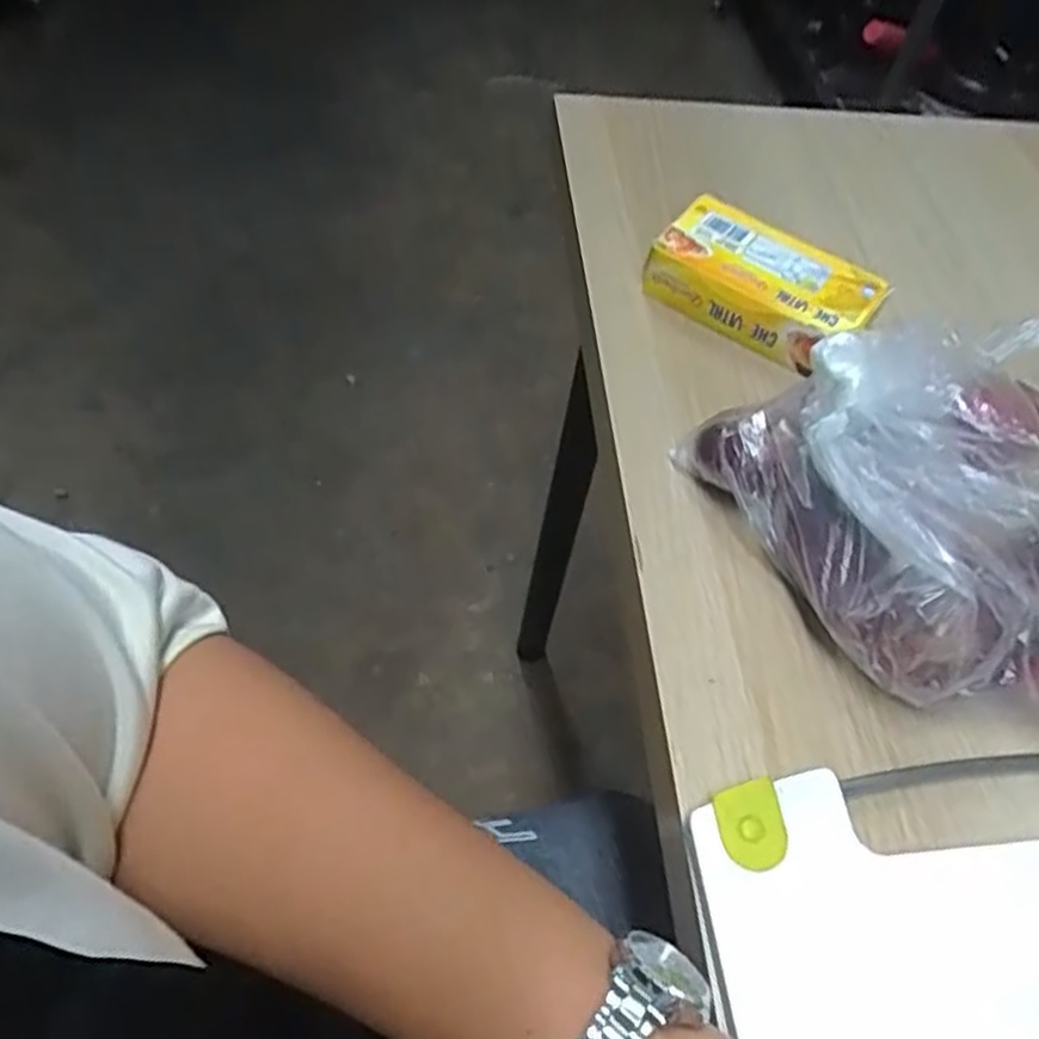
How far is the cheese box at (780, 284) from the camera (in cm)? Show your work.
Opposite edges: (664, 229), (862, 328)
Physical size ≈ 11.8 cm
Apparent size = √((862 − 664)² + (328 − 229)²) = 221 px
Focal length ≈ 830 px
Depth = focal length × physical size ÷ apparent size = 830 × 11.8 ÷ 221 = 44.3 cm
